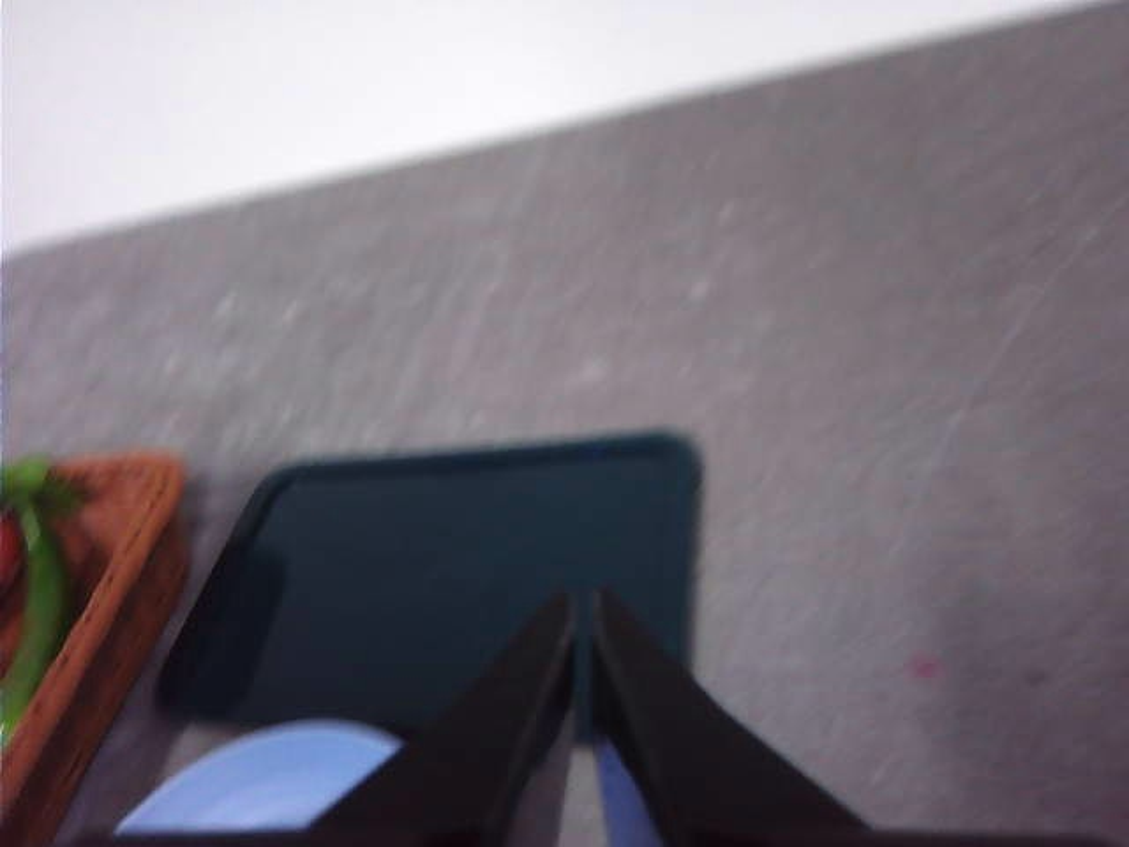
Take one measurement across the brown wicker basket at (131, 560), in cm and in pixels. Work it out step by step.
Actual size: about 17.6 cm
Edge pixels: (68, 803), (133, 453)
Apparent size = sqrt((133 - 68)^2 + (803 - 453)^2) = 356 px
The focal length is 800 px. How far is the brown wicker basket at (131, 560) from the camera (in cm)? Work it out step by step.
Depth = focal length * actual size / apparent size = 800 * 17.6 / 356 = 39.6 cm
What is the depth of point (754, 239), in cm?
51.4
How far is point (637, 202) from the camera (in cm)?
58.7
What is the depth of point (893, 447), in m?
0.375
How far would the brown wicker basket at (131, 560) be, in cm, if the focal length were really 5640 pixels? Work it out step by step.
Depth = focal length * actual size / apparent size = 5640 * 17.6 / 356 = 278.8 cm
